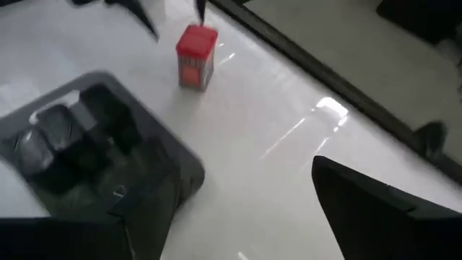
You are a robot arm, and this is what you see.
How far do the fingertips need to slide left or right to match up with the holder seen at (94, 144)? To line the gripper up with the holder, it needs to move 16.0 centimetres to the left.
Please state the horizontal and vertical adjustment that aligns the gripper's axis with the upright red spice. Aligning the claw with the upright red spice in the tool frame takes 5.7 centimetres to the left and 3.7 centimetres up.
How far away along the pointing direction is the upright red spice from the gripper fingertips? The forward distance from the fingertips along the gripper's pointing direction to the upright red spice is 23.9 centimetres.
